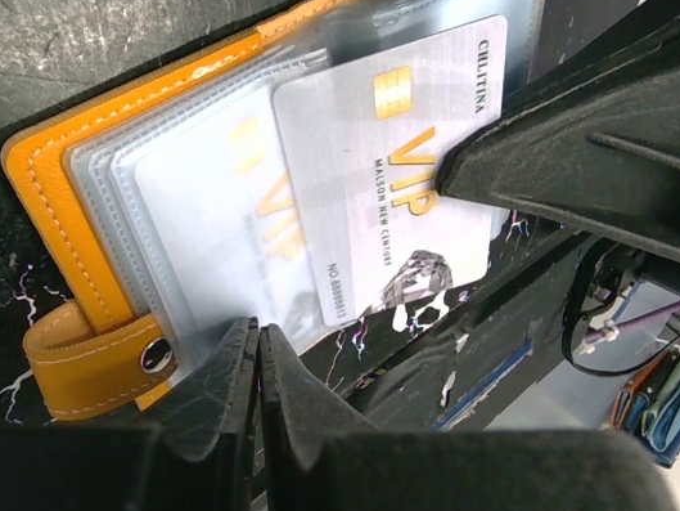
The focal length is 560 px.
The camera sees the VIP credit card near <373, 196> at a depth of 15.0 cm.
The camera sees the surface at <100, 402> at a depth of 12.2 cm.
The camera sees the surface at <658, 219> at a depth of 16.8 cm.
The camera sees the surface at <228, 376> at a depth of 10.0 cm.
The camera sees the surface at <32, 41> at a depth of 8.9 cm.
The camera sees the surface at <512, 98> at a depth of 14.7 cm.
